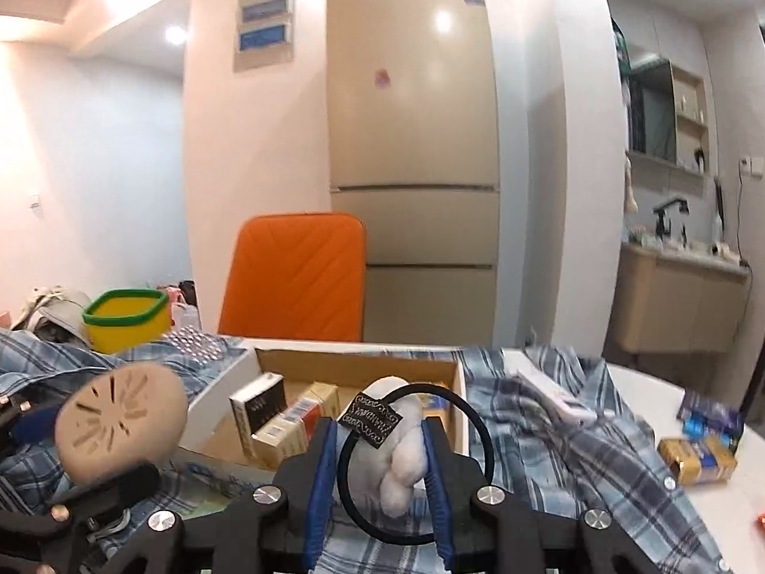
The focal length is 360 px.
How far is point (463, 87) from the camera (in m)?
0.86
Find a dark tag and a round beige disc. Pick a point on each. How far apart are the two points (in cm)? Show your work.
Dark tag: at (371, 418), depth: about 11.6 cm
Round beige disc: at (128, 415), depth: about 12.6 cm
Gap across the image: about 10.7 cm
Depth gap = 12.6 - 11.6 = 1.0 cm
Straight-line distance = sqrt(gap across the image^2 + depth gap^2) = sqrt(10.7^2 + 1.0^2) = 10.7 cm
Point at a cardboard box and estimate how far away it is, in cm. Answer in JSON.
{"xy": [225, 465], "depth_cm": 23.6}
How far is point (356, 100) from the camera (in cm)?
91.3
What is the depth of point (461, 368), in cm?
35.7
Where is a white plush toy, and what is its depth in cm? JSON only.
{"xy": [384, 474], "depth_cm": 11.1}
